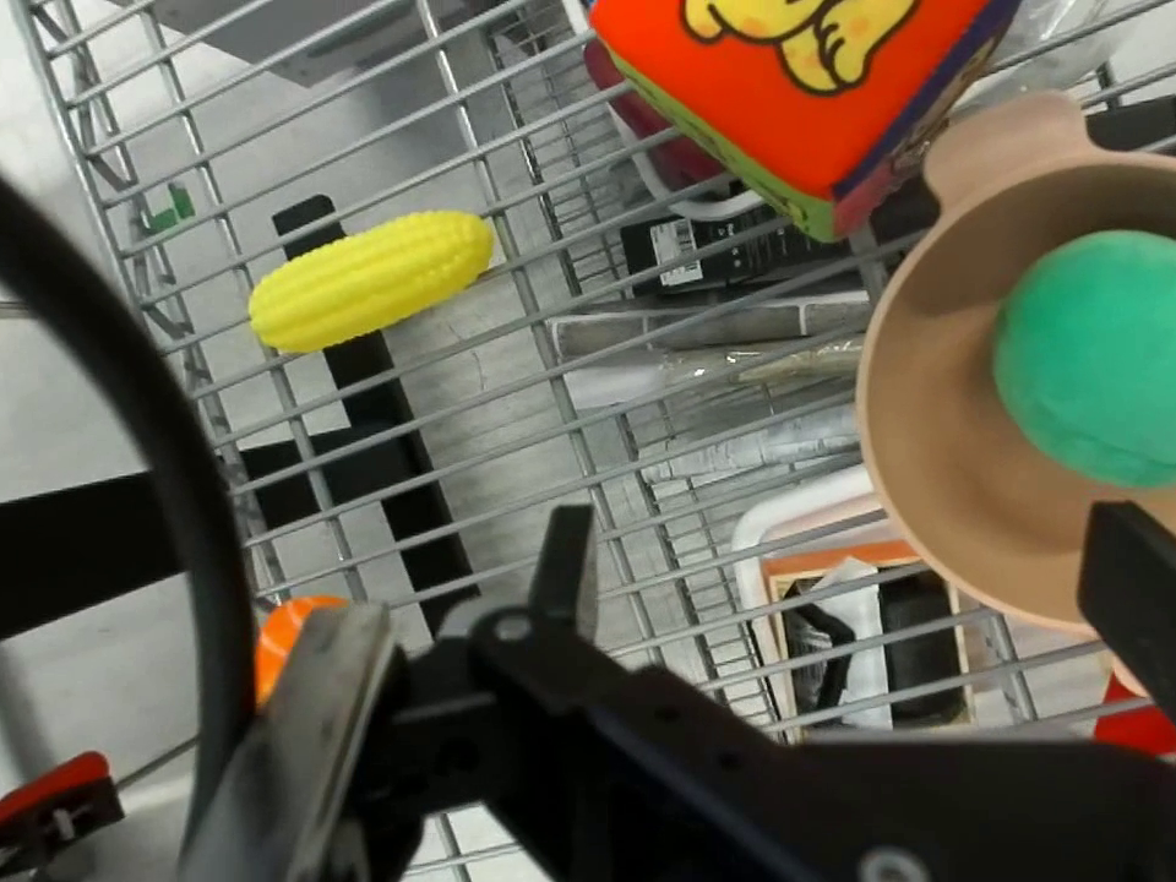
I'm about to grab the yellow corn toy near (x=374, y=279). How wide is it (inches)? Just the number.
1.2
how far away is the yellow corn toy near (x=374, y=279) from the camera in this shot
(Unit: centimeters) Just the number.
29.1
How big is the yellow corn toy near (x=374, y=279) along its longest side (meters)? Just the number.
0.090
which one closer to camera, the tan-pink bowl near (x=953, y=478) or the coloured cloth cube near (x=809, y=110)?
coloured cloth cube
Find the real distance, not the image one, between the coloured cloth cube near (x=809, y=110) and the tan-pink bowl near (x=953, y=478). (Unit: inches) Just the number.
4.8
